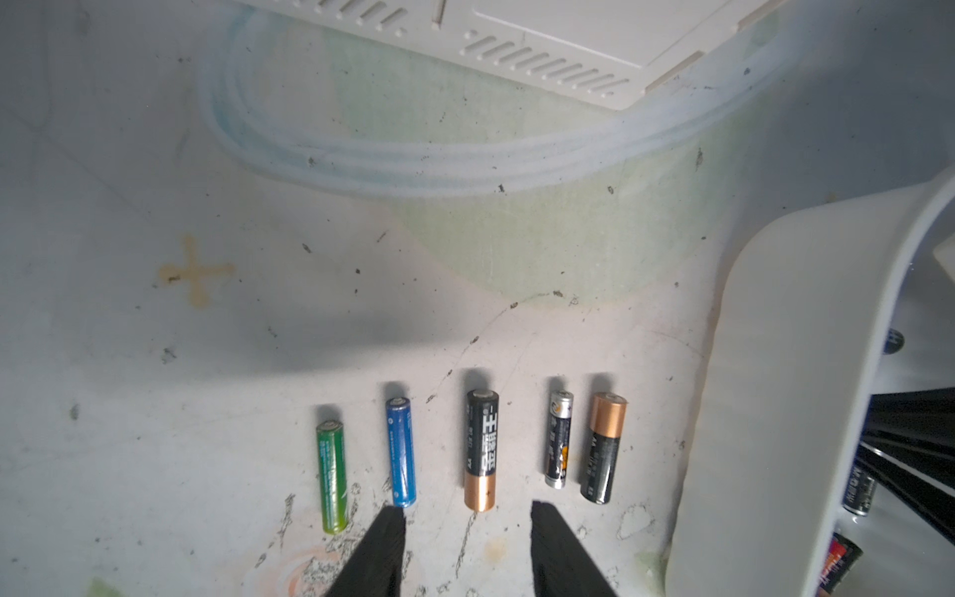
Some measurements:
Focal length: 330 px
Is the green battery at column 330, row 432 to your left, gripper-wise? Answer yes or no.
yes
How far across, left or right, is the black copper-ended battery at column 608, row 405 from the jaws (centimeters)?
6.4 centimeters right
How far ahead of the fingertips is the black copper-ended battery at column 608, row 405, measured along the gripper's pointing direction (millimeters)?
about 58 millimeters
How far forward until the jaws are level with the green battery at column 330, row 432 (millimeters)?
about 36 millimeters
